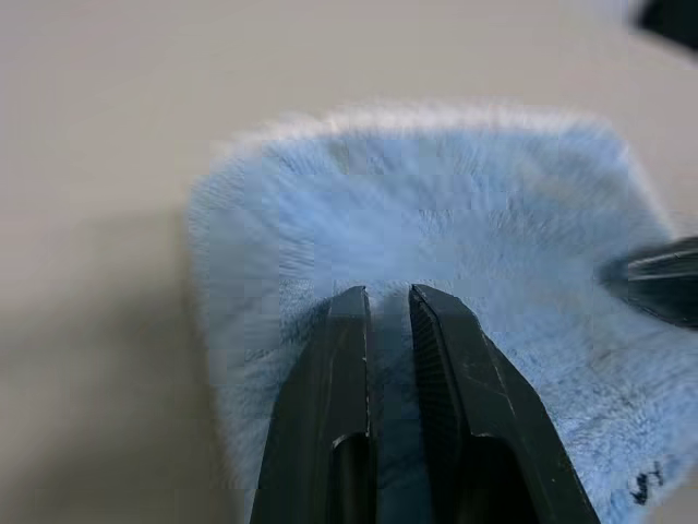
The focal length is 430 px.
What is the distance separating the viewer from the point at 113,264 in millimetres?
125

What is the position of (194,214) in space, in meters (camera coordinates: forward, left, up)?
(0.113, 0.040, 0.013)

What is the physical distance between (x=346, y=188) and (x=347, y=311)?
0.150ft

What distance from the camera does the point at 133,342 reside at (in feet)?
0.35

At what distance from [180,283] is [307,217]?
0.138 ft

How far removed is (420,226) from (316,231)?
0.03 meters

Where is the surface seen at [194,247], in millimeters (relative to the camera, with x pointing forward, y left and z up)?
(109, 39, 4)

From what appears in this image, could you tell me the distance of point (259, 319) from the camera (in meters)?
0.10

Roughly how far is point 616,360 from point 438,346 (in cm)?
6.3

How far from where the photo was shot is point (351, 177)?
119 millimetres

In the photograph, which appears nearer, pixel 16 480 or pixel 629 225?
pixel 16 480

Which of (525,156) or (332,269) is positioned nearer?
(332,269)

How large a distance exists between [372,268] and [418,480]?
0.162 feet

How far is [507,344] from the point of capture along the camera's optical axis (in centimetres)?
10.2

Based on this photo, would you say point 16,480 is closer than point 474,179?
Yes

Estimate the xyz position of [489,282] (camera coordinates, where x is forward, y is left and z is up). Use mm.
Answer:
(116, -38, -5)

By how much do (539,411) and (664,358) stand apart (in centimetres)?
7.2

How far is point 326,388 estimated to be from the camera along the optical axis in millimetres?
65

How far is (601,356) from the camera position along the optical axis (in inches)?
4.17

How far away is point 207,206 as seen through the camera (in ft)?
0.37

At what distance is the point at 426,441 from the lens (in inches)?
3.01
